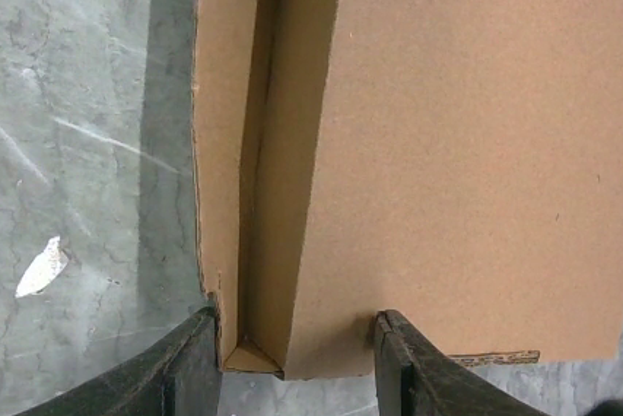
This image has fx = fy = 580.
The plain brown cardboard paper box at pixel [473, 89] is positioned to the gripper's right.
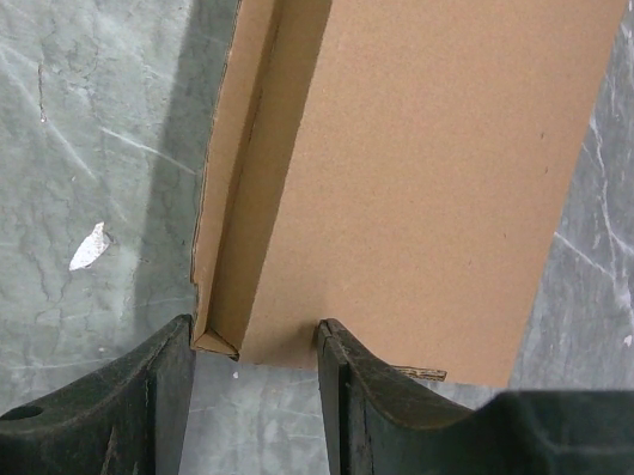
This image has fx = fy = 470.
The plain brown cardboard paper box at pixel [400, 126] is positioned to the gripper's right.
